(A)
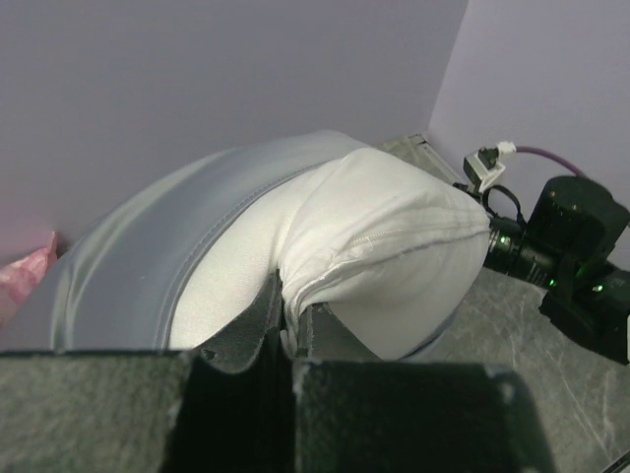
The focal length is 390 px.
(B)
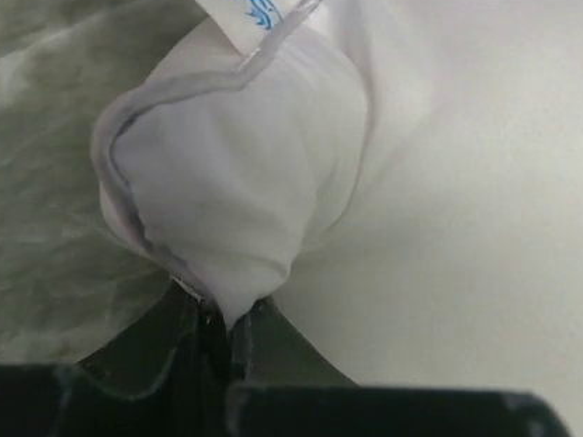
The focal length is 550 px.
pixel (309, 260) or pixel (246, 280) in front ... pixel (246, 280)
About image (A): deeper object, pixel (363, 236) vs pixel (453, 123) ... pixel (453, 123)
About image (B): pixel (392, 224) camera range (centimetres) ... 14.7
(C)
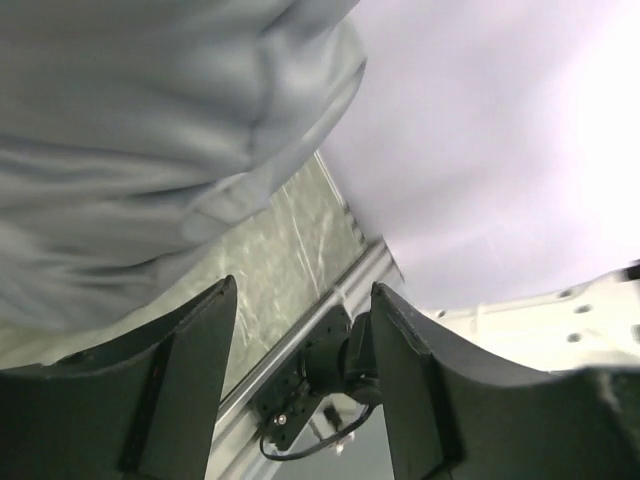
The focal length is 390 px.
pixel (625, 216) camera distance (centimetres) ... 50.5
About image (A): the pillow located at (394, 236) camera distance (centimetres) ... 13.6
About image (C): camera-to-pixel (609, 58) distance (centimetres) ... 44.8
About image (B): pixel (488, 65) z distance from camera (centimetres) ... 14.5
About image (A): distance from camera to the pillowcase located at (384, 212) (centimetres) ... 13.5
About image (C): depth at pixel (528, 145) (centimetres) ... 52.8
